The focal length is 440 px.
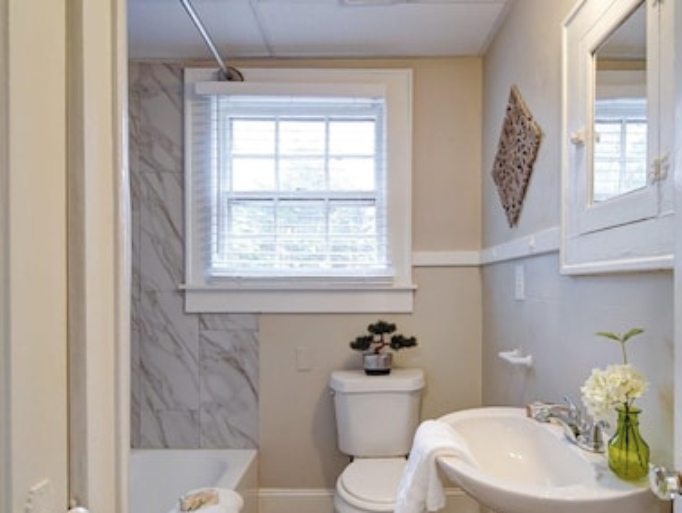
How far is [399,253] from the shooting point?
2230mm

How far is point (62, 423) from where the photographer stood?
0.60 metres

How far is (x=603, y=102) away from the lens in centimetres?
115

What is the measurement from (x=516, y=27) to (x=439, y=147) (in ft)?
2.04

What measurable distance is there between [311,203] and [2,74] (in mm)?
1747

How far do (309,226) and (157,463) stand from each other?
4.57 ft

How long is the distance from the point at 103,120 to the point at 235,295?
1.62 m

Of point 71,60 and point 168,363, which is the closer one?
point 71,60

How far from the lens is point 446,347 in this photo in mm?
2183

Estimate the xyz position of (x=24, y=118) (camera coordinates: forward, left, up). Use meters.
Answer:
(0.56, 0.37, 0.16)

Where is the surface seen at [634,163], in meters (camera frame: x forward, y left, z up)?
(1.01, -0.69, 0.21)

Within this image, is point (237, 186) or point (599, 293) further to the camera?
point (237, 186)

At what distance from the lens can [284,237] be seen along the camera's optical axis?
2.26 m

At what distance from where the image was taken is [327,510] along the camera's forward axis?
2114 millimetres

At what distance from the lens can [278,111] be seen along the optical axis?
229 centimetres

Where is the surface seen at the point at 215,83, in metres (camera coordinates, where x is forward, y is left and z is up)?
(2.25, 0.60, 0.82)

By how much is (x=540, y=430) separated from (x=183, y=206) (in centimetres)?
190

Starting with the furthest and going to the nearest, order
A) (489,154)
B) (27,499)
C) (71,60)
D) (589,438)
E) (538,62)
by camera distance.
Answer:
(489,154) > (538,62) > (589,438) > (71,60) > (27,499)

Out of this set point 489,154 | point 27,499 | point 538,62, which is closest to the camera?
point 27,499

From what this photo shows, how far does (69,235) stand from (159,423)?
6.28ft

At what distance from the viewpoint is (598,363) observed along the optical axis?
111cm

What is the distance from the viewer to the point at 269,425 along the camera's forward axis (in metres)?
2.20
